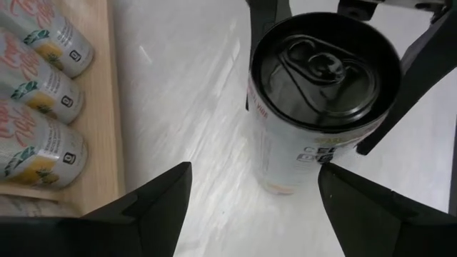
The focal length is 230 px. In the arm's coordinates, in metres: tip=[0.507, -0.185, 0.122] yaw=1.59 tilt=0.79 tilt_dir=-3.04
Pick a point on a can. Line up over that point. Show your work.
Can: pixel (325, 72)
Spot straight below the gripper: (252, 204)
Error right in the image ≈ 0.031 m
Error up in the image ≈ 0.030 m
Image right, in the arm's axes = (cos(yaw), sin(yaw)) = (cos(1.59), sin(1.59)) = (-0.019, 1.000)
Image up, in the arm's axes = (-sin(yaw), cos(yaw)) = (-1.000, -0.019)
Move = error right × image right + error up × image up = 0.031 × (-0.019, 1.000) + 0.030 × (-1.000, -0.019) = (-0.031, 0.030) m
New position = tip + move = (0.507, -0.185) + (-0.031, 0.030) = (0.476, -0.155) m
Length of the move = √((-0.031)² + 0.030²) = 0.043 m
Lined up before the move (within 0.02 m)? 0.043 ≥ 0.02, so no
